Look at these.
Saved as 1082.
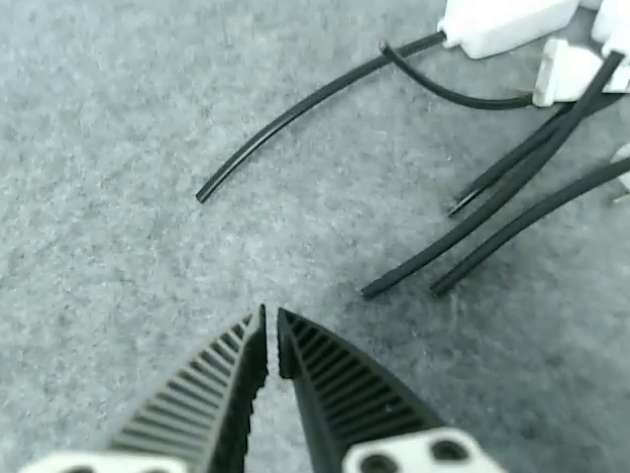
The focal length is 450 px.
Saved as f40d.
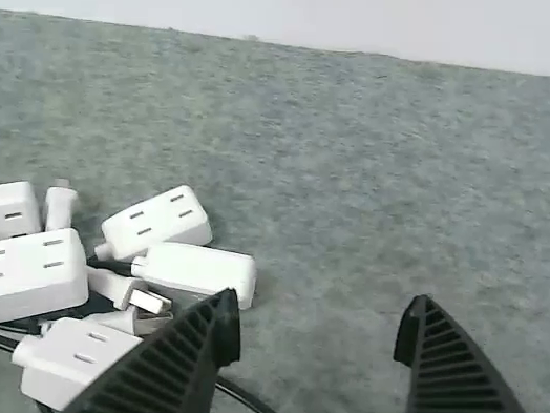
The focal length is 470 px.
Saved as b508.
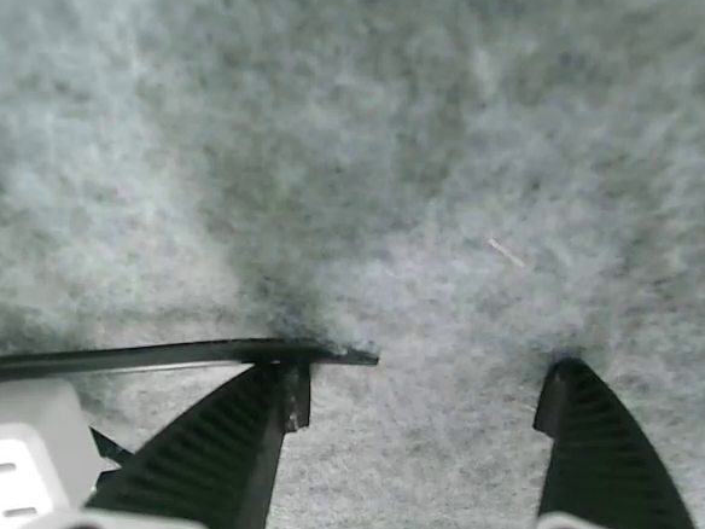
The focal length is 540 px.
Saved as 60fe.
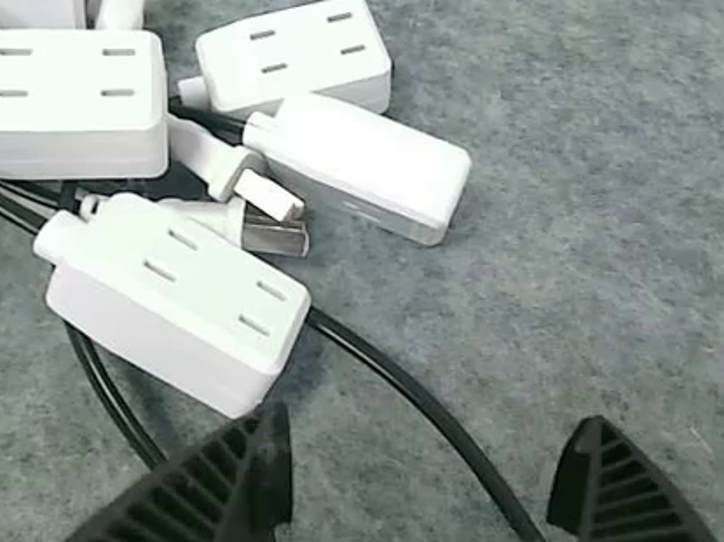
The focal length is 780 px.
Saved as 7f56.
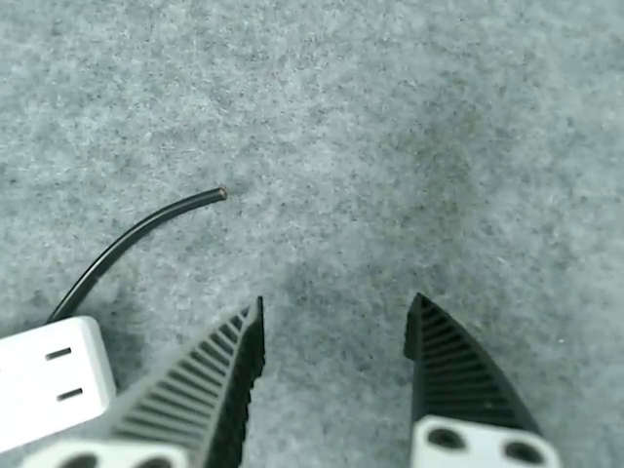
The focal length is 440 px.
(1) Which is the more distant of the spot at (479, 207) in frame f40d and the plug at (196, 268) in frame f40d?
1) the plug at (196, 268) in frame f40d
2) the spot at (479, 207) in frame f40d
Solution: 2
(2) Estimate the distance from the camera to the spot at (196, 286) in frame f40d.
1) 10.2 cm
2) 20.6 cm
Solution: 2
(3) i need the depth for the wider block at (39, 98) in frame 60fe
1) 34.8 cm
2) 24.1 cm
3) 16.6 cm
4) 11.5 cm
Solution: 3
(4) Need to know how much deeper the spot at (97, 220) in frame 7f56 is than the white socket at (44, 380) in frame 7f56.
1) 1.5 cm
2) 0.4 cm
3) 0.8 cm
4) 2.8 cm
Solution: 4
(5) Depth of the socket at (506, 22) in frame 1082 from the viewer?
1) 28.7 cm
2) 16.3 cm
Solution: 2
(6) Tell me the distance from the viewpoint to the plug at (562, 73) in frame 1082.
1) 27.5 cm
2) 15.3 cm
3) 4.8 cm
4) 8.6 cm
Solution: 2
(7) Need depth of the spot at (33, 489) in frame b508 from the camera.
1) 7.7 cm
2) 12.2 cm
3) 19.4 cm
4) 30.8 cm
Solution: 2
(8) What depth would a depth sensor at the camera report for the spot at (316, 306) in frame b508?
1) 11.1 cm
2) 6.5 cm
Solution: 1
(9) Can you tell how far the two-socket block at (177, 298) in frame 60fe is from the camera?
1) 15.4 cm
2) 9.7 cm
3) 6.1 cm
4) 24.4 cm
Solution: 1
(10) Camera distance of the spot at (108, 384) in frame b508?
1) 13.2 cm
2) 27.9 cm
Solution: 1
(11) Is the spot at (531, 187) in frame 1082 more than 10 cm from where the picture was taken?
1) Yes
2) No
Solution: 1
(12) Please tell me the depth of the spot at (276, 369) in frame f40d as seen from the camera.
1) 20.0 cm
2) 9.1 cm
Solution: 1
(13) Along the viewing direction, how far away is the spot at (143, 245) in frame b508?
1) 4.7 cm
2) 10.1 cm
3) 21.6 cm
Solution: 2
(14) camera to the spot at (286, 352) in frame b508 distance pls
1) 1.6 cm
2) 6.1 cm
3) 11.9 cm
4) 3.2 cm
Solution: 3
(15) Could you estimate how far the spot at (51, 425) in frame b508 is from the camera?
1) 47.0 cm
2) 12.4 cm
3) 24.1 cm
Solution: 2
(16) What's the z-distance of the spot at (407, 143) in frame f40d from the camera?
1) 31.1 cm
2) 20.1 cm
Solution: 1
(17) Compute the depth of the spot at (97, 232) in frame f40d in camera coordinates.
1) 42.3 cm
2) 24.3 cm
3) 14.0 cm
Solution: 2
